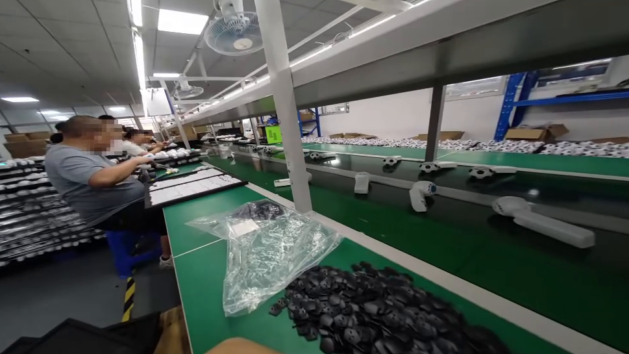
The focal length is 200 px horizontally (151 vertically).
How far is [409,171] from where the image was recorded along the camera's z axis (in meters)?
1.108

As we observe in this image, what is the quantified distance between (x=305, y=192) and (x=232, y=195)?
382 millimetres

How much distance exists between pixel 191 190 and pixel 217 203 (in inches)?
9.06

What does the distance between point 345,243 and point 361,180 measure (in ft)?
1.345

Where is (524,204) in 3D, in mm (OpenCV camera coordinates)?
(479, 85, 552)

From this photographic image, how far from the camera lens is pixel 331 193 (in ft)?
2.484

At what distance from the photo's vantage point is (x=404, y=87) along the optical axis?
979mm

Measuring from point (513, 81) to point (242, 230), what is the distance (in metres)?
2.990

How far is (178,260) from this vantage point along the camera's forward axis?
0.420m

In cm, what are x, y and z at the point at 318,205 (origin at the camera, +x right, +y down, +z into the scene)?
(0.7, 12.1, 66.2)

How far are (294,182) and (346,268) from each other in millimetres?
296

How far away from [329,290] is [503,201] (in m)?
0.530

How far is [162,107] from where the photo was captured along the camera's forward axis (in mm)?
1642

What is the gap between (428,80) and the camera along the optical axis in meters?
0.944

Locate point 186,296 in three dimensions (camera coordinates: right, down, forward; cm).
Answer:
(-22.2, 27.6, 32.5)

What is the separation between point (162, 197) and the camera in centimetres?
80.5

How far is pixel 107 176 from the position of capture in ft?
2.776

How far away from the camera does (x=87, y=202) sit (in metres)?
0.948
